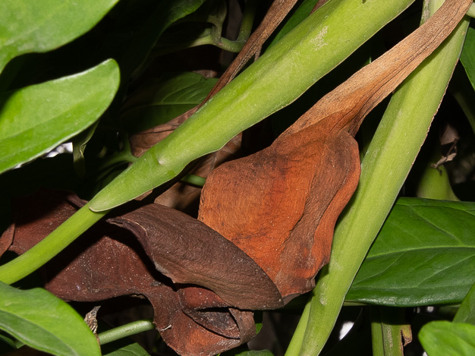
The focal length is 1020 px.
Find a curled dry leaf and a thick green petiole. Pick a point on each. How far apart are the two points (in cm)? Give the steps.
Curled dry leaf: at (236, 217), depth ≈ 42.4 cm
Thick green petiole: at (379, 184), depth ≈ 43.7 cm
Gap in the image plane ≈ 6.4 cm
Depth gap = 43.7 - 42.4 = 1.3 cm
Total distance = √(gap in the image plane² + depth gap²) = √(6.4² + 1.3²) = 6.5 cm
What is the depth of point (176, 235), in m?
0.400
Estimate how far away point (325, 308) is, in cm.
43.7
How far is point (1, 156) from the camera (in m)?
0.339
